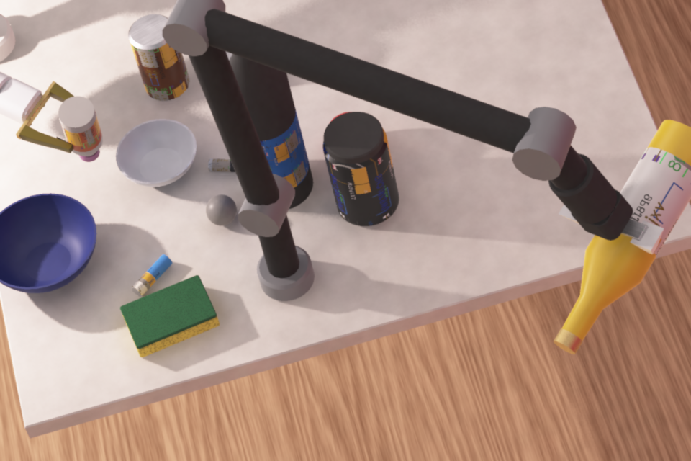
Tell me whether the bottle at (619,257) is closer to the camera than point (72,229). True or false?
true

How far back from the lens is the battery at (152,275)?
3.13 metres

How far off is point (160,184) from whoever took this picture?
3.20 metres

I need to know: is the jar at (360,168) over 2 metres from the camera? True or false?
true

